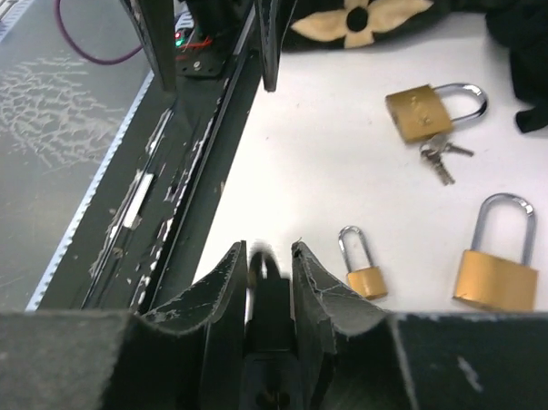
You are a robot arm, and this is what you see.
Prompt: Need depth of point (83, 297) from the camera. (in inches) Number only.
Response: 14.2

Prompt: Depth to point (242, 260), please. (in inches) Number only.
Response: 4.6

Prompt: Which of point (469, 8) and point (410, 148) is at the front, depth-wise?
Response: point (410, 148)

Prompt: In this picture, how far from the camera is point (94, 301) (inches)? Number only.
Response: 14.1

Prompt: Report the point-to-point distance between point (276, 190) and point (242, 260). (in inches) Number only.
Response: 10.6

